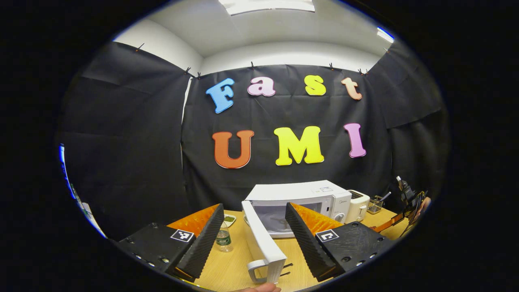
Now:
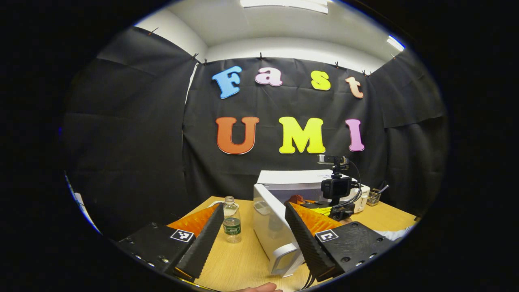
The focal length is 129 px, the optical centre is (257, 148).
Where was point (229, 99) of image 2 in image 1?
[224, 113]
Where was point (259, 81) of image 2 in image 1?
[251, 93]
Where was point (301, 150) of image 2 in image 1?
[298, 161]
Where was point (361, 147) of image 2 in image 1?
[363, 152]
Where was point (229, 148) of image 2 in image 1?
[226, 163]
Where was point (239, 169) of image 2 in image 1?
[237, 183]
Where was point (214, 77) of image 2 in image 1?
[208, 91]
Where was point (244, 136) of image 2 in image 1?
[240, 150]
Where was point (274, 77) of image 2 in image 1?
[267, 87]
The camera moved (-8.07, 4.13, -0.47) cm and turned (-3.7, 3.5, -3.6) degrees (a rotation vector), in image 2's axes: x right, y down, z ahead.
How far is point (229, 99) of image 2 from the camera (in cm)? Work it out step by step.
In image 1: (224, 113)
Lens distortion: too large to triangulate
Depth ≈ 89.9 cm
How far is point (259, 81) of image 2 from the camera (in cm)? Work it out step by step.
In image 1: (251, 93)
Lens distortion: too large to triangulate
Depth ≈ 89.0 cm
